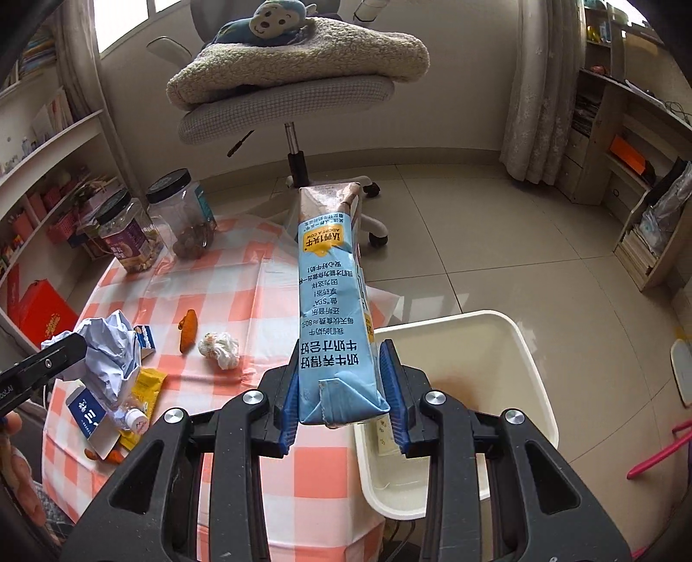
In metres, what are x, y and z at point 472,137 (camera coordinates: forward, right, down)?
(1.107, 0.649, -0.745)

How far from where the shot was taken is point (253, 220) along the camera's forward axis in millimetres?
537

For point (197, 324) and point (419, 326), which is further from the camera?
point (197, 324)

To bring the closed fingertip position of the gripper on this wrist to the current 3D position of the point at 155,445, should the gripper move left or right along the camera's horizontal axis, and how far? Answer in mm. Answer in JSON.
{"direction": "left", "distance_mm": 54}

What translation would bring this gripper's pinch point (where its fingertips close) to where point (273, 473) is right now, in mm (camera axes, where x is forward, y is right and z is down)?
(85, -75, 158)

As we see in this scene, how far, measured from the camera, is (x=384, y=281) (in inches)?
28.56

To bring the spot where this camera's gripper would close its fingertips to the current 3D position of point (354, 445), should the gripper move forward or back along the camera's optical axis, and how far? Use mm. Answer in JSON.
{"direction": "forward", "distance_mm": 108}

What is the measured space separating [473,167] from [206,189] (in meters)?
1.421

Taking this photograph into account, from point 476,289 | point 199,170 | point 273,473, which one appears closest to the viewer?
point 273,473

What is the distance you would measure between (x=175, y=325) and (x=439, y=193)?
103.4 centimetres

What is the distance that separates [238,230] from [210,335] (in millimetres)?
276

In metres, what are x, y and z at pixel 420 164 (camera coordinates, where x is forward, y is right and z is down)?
(1.220, 0.376, -0.601)

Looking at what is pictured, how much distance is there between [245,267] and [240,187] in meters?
1.018

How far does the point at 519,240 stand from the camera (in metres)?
0.794

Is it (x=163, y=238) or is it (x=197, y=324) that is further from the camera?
(x=163, y=238)

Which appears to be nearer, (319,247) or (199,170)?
(319,247)

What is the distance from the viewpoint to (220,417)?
2.60 inches

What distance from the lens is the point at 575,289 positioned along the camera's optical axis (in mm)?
625

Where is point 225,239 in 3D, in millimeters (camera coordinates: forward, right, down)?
(486, -240, -86)

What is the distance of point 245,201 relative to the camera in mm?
1134

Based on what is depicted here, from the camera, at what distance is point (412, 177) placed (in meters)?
1.125

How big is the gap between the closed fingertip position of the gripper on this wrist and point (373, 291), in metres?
0.307

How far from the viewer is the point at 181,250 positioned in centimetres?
45.1

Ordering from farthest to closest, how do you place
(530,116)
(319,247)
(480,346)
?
(530,116), (480,346), (319,247)

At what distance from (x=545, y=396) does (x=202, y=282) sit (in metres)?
0.528

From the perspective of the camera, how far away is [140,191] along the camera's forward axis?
1.073 m
